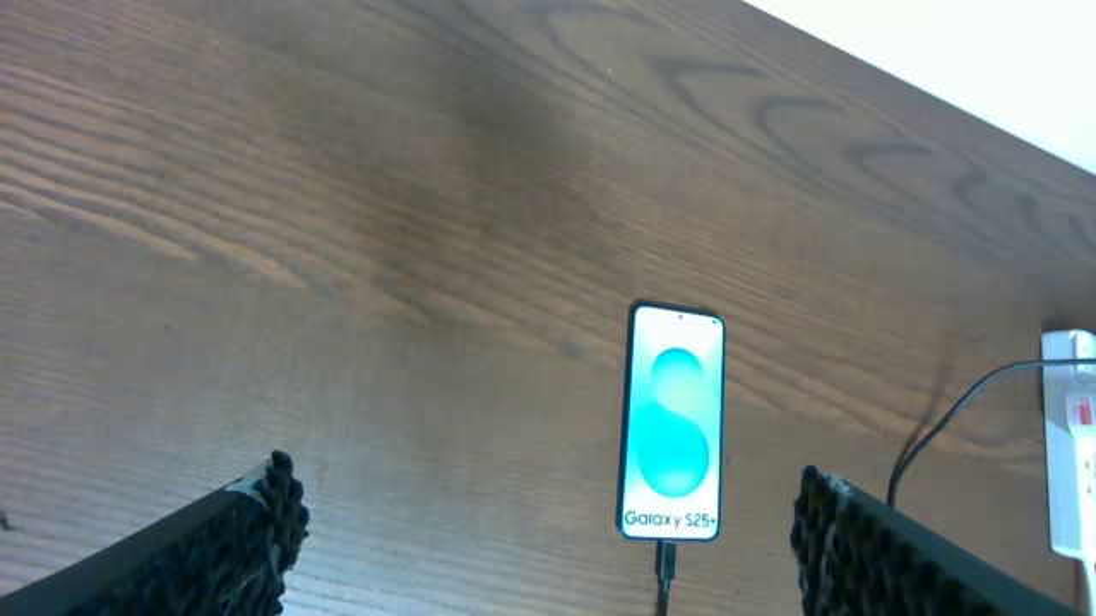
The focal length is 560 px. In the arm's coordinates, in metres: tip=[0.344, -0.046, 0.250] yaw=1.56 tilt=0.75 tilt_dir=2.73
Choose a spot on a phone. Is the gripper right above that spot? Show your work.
Phone: at (672, 430)
Where the gripper would land: (403, 455)
Offset right in the picture ≈ 0.178 m
Offset up in the picture ≈ 0.016 m
Picture right, in the arm's axes = (cos(yaw), sin(yaw)) = (cos(1.56), sin(1.56)) = (0.011, 1.000)
Picture up, in the arm's axes = (-sin(yaw), cos(yaw)) = (-1.000, 0.011)
Move = offset right × picture right + offset up × picture up = 0.178 × (0.011, 1.000) + 0.016 × (-1.000, 0.011) = (-0.014, 0.178) m
Target = tip + move = (0.344, -0.046) + (-0.014, 0.178) = (0.330, 0.132) m
Distance to move = √((-0.014)² + 0.178²) = 0.179 m
Lined up (within 0.02 m)? 0.179 ≥ 0.02, so no
